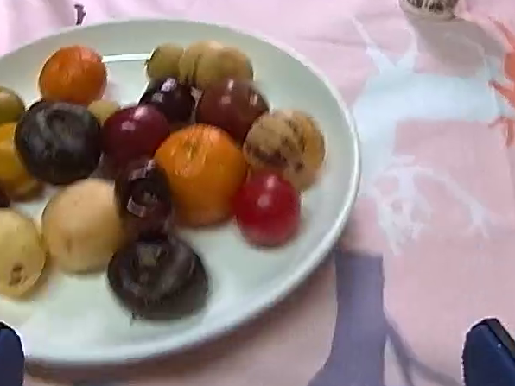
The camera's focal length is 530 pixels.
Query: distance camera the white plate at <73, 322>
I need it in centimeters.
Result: ~22.3 centimeters
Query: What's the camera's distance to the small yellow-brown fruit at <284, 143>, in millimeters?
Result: ~255 millimeters
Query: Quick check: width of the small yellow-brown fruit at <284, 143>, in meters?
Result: ~0.040 meters
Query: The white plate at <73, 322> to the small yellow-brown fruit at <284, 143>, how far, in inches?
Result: ~5.1 inches
